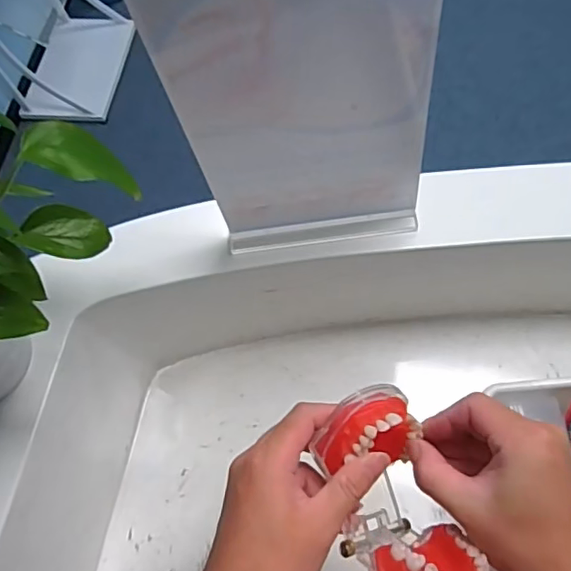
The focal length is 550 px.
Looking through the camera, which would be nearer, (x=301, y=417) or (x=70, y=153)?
(x=301, y=417)

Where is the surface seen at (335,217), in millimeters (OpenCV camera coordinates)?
(56, -74, 603)

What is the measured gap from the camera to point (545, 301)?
74.4 cm

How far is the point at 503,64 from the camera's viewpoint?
74.31 inches

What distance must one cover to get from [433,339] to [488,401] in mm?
442

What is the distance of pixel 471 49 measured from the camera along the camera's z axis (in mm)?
1926

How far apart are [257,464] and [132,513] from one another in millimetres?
449

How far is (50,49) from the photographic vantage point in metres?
2.20

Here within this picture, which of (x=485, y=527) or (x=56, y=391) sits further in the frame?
(x=56, y=391)

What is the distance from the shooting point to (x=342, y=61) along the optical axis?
419 millimetres

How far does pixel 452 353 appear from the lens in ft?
2.43

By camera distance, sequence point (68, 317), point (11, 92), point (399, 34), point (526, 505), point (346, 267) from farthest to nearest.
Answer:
point (11, 92), point (346, 267), point (68, 317), point (399, 34), point (526, 505)

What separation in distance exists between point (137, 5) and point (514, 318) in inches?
23.87

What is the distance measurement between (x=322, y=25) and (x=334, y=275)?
409mm

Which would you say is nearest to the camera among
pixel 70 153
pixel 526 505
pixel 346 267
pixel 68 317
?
pixel 526 505

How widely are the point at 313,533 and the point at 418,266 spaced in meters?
0.50

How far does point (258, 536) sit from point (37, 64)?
2.24 m

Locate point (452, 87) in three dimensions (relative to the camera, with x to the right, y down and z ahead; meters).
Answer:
(0.592, -0.699, 1.925)

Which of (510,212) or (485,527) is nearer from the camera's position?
(485,527)

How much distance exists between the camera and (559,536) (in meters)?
0.29

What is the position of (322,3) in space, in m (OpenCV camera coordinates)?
(0.025, -0.187, 0.372)

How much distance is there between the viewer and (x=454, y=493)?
309mm

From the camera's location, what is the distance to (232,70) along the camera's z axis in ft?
1.40
